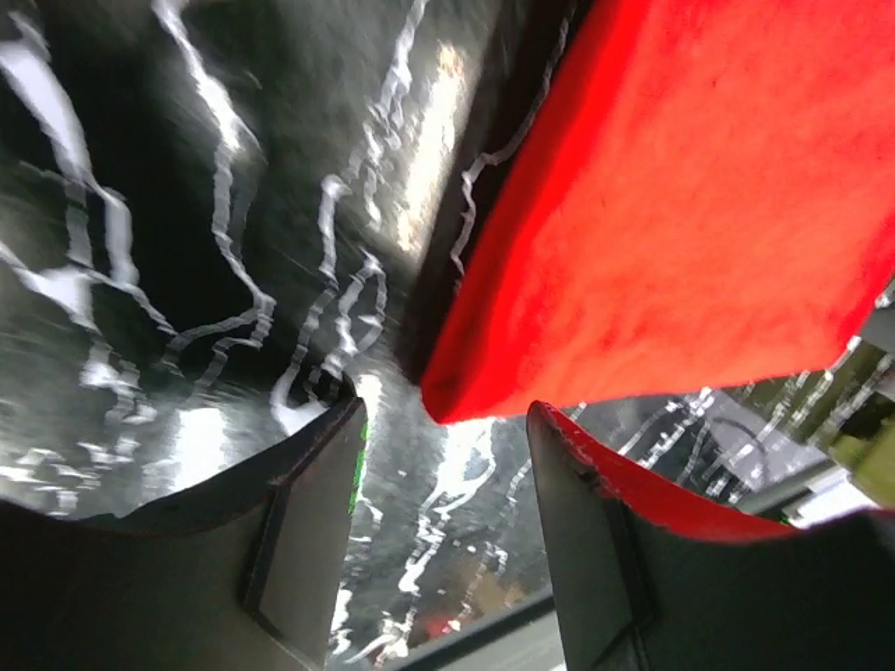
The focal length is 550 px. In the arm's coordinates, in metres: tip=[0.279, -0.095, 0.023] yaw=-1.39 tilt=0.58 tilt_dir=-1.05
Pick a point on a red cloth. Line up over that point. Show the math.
Red cloth: pixel (688, 236)
Spot straight below the gripper: (439, 407)
Error right in the picture: about 0.080 m
Error up in the picture: about 0.034 m
Picture right, in the arm's axes = (cos(yaw), sin(yaw)) = (cos(-1.39), sin(-1.39)) = (0.180, -0.984)
Picture up, in the arm's axes = (-sin(yaw), cos(yaw)) = (0.984, 0.180)
Move = error right * picture right + error up * picture up = 0.080 * (0.180, -0.984) + 0.034 * (0.984, 0.180) = (0.048, -0.073) m
New position = tip + move = (0.279, -0.095) + (0.048, -0.073) = (0.327, -0.168) m
Distance to move = sqrt(0.048^2 + (-0.073)^2) = 0.087 m
Lined up to begin with (within 0.02 m)? 0.087 >= 0.02, so no
